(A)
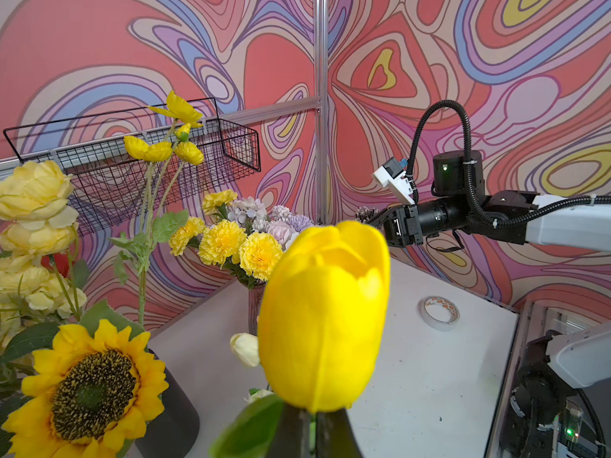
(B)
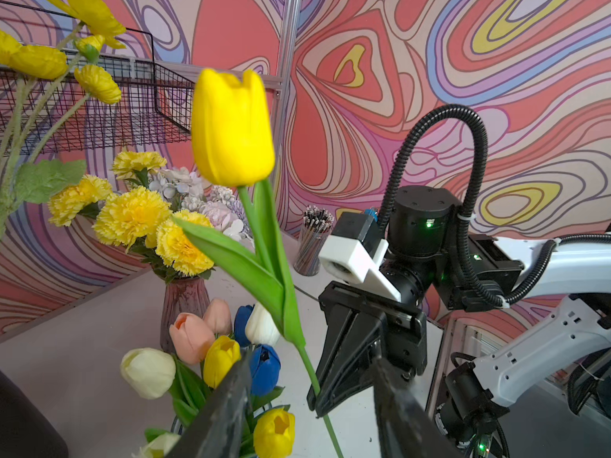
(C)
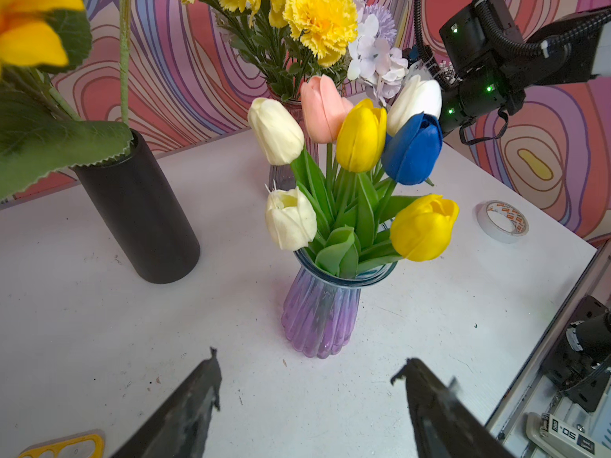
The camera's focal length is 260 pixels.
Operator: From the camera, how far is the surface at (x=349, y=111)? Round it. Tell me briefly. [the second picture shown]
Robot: Depth: 0.75 m.
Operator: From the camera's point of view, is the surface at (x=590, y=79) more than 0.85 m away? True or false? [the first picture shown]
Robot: false
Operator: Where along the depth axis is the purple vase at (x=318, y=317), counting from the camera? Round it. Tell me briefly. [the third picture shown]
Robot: 0.30 m or so.
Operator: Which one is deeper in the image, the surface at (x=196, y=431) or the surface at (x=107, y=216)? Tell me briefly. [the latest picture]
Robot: That's the surface at (x=107, y=216).
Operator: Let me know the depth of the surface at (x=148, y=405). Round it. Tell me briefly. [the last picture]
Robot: Somewhere near 0.33 m.
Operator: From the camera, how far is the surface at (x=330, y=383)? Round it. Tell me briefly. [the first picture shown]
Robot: About 0.07 m.
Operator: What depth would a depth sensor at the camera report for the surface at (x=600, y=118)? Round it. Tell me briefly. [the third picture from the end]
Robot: Roughly 0.50 m from the viewpoint.
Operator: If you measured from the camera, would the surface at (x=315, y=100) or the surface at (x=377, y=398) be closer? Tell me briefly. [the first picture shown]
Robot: The surface at (x=377, y=398) is closest.
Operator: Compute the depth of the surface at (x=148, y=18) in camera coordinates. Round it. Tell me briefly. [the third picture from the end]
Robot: The depth is 0.52 m.
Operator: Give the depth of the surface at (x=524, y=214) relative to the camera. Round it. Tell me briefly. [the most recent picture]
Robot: The camera is 0.59 m from the surface at (x=524, y=214).
